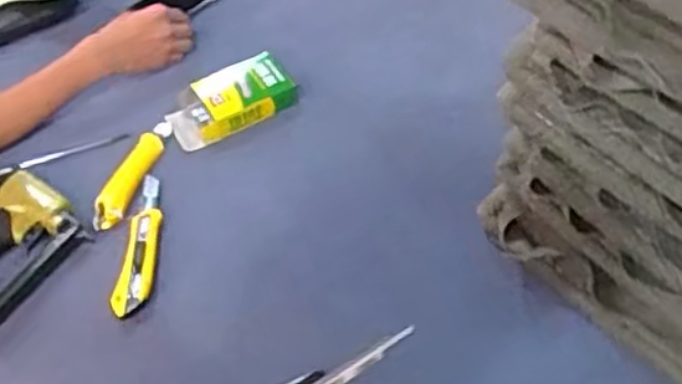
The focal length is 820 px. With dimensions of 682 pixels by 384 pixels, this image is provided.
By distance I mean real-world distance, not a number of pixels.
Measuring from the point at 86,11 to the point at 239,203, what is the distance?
458 mm

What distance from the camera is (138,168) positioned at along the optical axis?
101.1 centimetres

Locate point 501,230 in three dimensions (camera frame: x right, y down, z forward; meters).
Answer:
(0.164, 0.040, 0.879)

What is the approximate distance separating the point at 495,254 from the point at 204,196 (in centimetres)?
34.1

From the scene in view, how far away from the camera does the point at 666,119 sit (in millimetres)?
615

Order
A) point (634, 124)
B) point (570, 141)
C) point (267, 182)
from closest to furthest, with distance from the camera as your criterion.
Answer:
point (634, 124) < point (570, 141) < point (267, 182)

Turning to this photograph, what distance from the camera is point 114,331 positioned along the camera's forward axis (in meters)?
0.875

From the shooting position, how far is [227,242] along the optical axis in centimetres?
91.8

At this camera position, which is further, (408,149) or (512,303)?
(408,149)

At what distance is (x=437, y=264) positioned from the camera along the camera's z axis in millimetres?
873

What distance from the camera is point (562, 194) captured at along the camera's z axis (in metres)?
0.805

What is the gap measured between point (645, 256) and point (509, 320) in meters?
0.145

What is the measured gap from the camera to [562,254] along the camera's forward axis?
860mm

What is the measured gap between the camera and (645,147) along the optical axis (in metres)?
0.658

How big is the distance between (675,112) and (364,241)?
38.3 centimetres

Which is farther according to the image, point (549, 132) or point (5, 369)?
point (5, 369)

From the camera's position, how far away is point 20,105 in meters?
1.044

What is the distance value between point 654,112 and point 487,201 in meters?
0.307

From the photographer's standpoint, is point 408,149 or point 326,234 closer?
point 326,234

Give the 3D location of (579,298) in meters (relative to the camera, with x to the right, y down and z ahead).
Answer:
(0.237, 0.107, 0.862)

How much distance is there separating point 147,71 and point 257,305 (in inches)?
15.86

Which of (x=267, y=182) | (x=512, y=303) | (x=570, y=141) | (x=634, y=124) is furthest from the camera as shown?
(x=267, y=182)

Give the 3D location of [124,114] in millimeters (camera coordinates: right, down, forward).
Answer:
(-294, -105, 1086)
